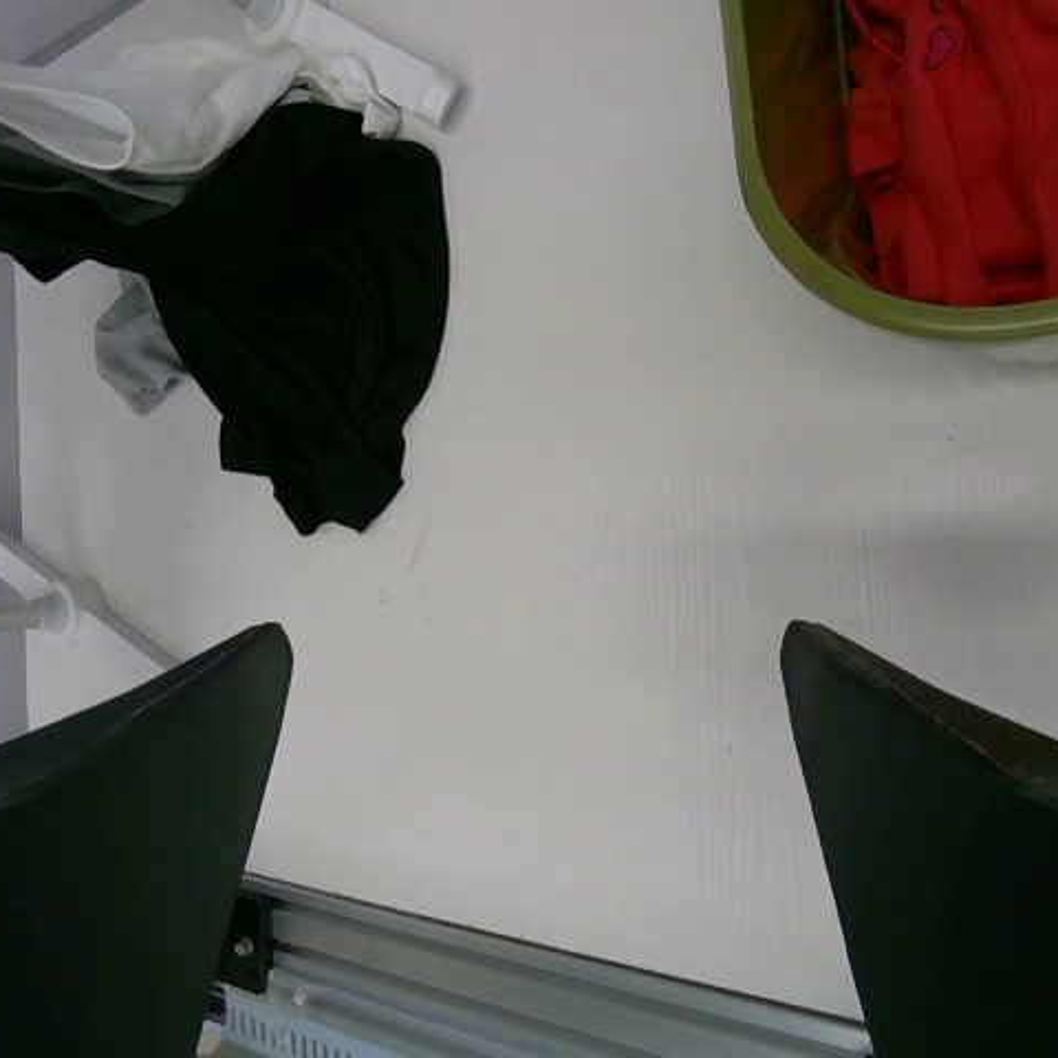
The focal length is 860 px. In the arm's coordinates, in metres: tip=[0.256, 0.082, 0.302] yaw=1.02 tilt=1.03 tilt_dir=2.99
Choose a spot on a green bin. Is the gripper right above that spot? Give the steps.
Green bin: pixel (785, 54)
Where the gripper would land: (879, 593)
Offset right in the image ≈ 0.000 m
Offset up in the image ≈ 0.185 m
Image right, in the arm's axes = (cos(yaw), sin(yaw)) = (cos(1.02), sin(1.02)) = (0.523, 0.852)
Image up, in the arm's axes = (-sin(yaw), cos(yaw)) = (-0.852, 0.523)
Move = offset right × image right + offset up × image up = 0.000 × (0.523, 0.852) + 0.185 × (-0.852, 0.523) = (-0.158, 0.097) m
Target = tip + move = (0.256, 0.082) + (-0.158, 0.097) = (0.098, 0.179) m
Length of the move = √((-0.158)² + 0.097²) = 0.185 m
Lined up (within 0.02 m)? 0.185 ≥ 0.02, so no
